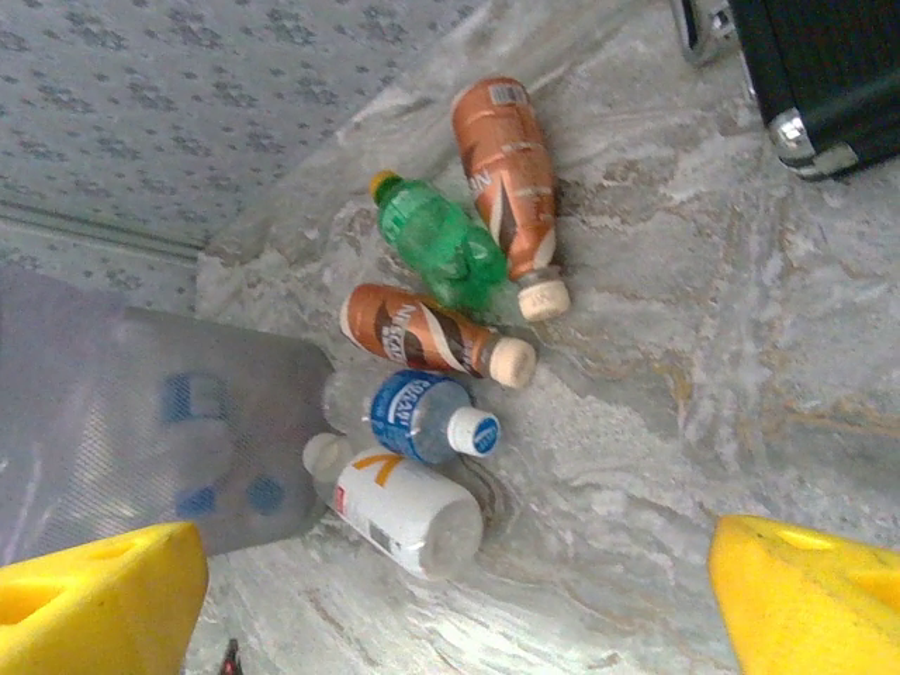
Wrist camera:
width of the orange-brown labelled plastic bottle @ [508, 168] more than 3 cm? yes
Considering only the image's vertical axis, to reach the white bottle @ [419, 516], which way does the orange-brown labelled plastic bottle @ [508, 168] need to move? down
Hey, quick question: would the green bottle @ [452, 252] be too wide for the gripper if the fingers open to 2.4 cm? yes
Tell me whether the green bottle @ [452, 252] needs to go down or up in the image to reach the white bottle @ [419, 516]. down
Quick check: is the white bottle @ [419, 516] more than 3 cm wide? yes
